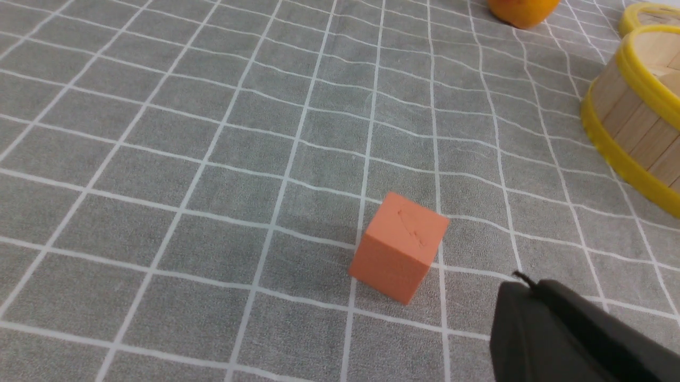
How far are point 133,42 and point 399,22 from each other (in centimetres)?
24.6

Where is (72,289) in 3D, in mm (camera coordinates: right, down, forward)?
(-117, 40, 208)

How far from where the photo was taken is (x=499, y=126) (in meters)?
0.382

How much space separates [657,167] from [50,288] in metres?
0.383

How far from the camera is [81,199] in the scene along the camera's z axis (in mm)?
242

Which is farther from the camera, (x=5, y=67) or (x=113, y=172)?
(x=5, y=67)

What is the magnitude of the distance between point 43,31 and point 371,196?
254mm

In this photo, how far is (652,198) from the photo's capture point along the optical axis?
1.175 feet

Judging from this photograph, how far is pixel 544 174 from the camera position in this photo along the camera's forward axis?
13.92 inches

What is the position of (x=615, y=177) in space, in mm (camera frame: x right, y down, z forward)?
(210, -15, 373)

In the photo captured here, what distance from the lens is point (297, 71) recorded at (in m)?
0.375

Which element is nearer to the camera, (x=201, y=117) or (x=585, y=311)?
(x=585, y=311)

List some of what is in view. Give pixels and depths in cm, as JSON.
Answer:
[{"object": "orange block", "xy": [400, 247], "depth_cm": 22.5}, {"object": "steamer", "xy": [632, 112], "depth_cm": 35.9}]

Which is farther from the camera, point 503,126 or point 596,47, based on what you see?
point 596,47

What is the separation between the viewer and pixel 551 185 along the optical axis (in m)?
0.346

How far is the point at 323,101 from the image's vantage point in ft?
1.165

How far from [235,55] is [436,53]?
184 mm

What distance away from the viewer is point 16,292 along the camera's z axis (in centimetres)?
20.1
